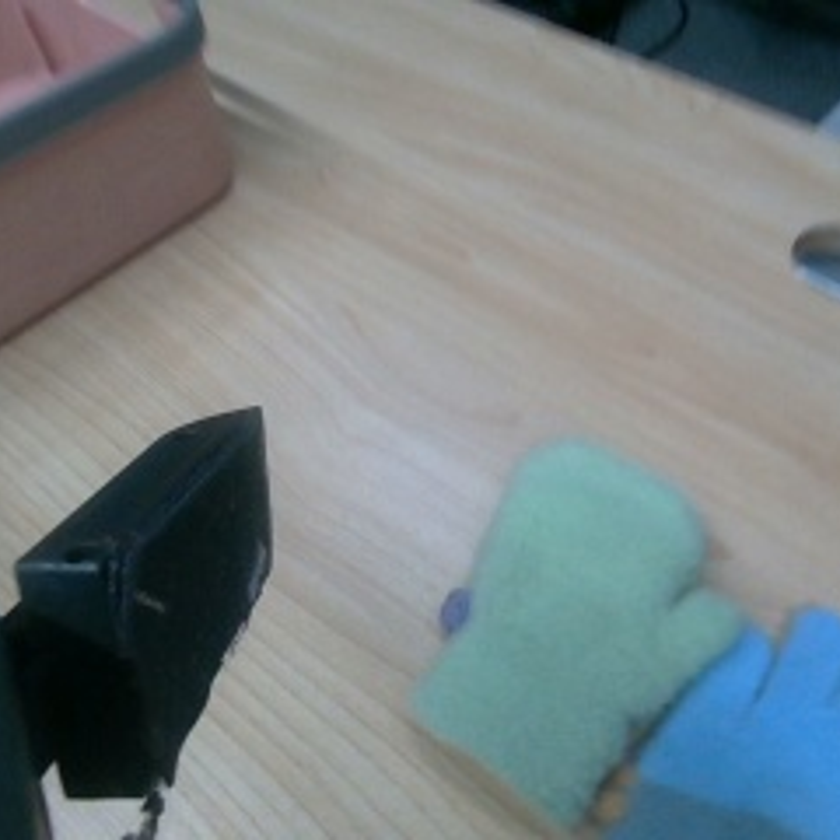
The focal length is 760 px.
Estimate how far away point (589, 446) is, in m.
0.27
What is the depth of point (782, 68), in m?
1.53
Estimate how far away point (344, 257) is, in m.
0.35
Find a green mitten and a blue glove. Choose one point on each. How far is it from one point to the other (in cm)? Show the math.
Green mitten: pixel (596, 624), depth ≈ 23.2 cm
Blue glove: pixel (810, 743), depth ≈ 22.1 cm
Gap in the image plane ≈ 6.9 cm
Depth gap = 23.2 - 22.1 = 1.1 cm
Distance = √(gap in the image plane² + depth gap²) = √(6.9² + 1.1²) = 7.0 cm
